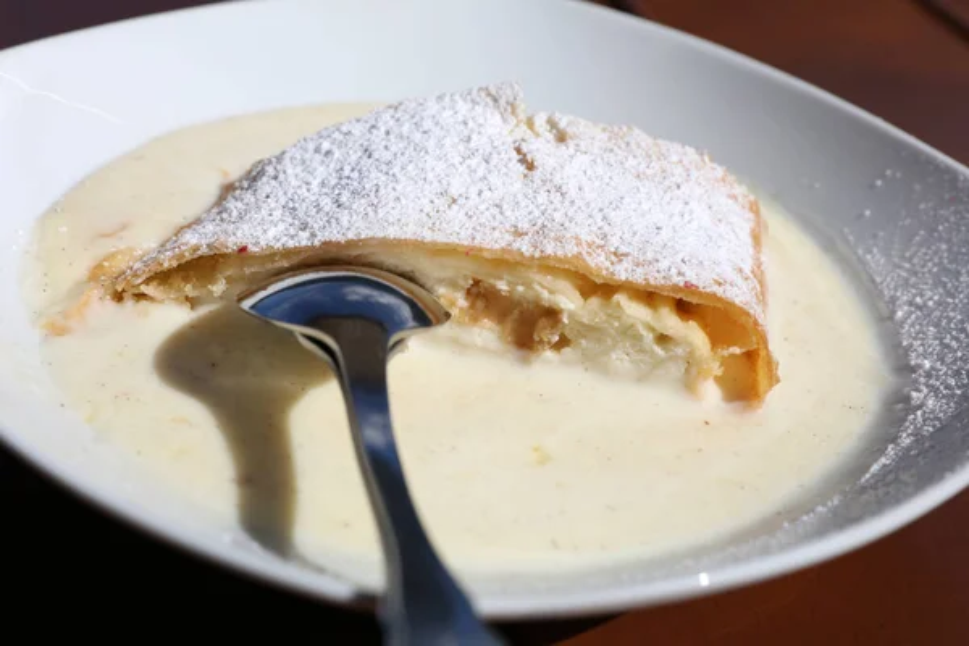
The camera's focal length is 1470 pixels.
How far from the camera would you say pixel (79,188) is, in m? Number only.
0.303
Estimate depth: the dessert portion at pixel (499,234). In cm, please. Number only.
27.0
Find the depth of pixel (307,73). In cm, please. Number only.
35.6
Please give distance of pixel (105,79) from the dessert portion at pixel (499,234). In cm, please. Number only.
11.0
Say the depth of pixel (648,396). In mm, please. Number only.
274
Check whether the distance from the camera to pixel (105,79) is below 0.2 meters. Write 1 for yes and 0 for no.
0
